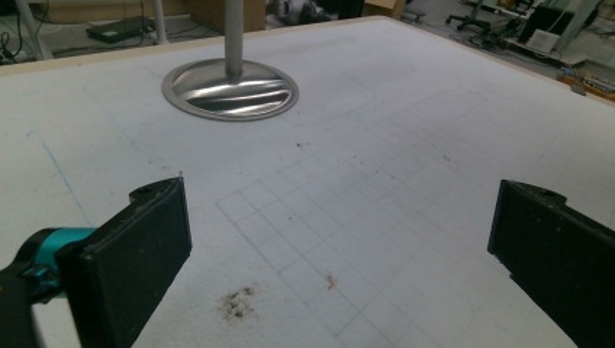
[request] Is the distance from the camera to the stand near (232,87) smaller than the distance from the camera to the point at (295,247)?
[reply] no
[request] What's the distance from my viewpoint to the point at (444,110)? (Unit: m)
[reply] Seen from the camera, the point at (444,110) lies at a depth of 0.394 metres.
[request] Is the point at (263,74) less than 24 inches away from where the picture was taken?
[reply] yes
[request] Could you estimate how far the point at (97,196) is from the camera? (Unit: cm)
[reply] Measured from the camera, the point at (97,196) is 21.5 centimetres away.
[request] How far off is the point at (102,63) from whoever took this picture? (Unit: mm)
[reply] The depth of the point at (102,63) is 360 millimetres.
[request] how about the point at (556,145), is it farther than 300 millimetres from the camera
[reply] yes
